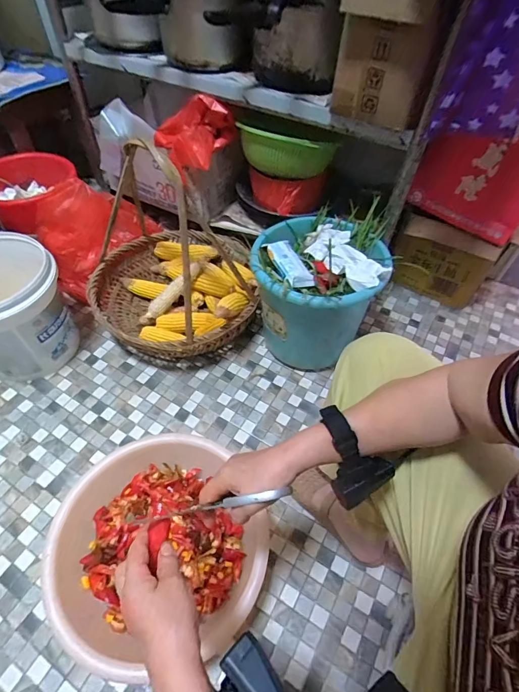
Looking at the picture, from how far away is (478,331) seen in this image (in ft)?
3.452

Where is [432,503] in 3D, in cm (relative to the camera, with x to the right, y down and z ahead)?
(20.0, 18.1, 42.2)

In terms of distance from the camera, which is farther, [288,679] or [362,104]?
[362,104]

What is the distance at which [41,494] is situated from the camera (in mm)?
745

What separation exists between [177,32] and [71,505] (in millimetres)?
1058

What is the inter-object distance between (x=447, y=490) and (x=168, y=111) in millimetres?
1269

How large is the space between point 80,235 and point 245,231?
47.3 cm

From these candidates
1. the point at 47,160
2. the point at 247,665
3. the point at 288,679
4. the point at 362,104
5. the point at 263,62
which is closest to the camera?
the point at 247,665

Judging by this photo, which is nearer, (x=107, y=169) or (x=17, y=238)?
(x=17, y=238)

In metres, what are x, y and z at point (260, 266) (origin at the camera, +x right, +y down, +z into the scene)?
(0.002, -0.165, 0.761)

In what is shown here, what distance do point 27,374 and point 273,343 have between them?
1.961 feet

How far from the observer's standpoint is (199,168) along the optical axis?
1007 millimetres

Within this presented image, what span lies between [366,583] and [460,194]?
0.899 metres

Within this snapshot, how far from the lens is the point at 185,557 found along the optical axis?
61.8 centimetres

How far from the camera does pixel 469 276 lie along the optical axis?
103.7 centimetres

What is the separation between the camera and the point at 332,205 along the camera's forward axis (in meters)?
1.107

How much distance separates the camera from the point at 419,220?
3.187 ft

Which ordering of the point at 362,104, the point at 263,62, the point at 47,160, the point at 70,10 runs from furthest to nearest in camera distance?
the point at 47,160, the point at 70,10, the point at 263,62, the point at 362,104

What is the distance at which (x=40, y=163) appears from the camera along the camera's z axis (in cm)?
109.7

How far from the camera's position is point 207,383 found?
3.012 ft

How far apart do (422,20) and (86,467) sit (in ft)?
3.501

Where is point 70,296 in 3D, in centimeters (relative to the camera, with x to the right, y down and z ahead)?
(-54.0, -14.1, 104.8)

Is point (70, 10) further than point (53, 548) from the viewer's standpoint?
Yes
